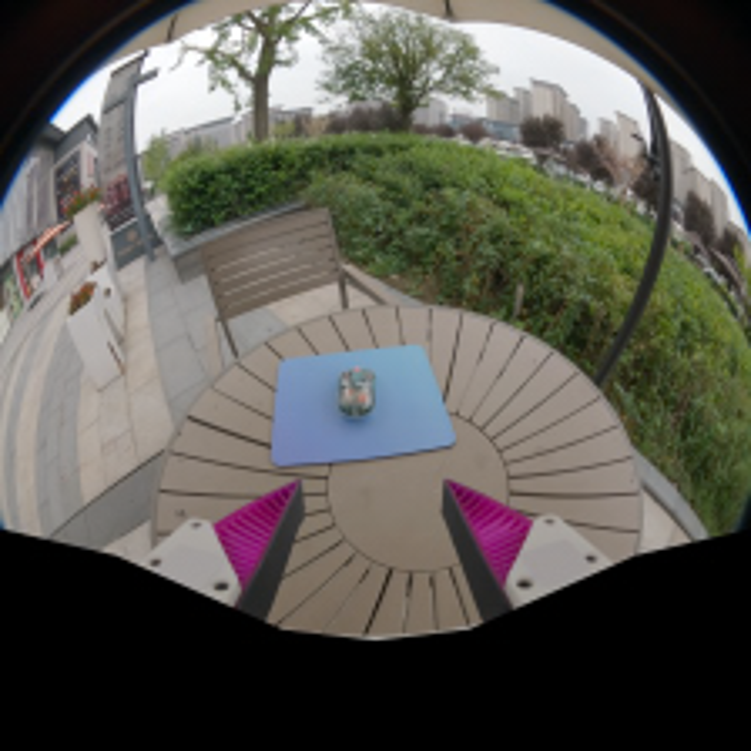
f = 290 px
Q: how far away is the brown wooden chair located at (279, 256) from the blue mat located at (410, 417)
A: 77.6 centimeters
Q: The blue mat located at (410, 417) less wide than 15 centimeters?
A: no
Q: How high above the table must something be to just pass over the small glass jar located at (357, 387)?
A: 3.7 centimeters
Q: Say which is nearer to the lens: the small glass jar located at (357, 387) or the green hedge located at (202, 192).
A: the small glass jar
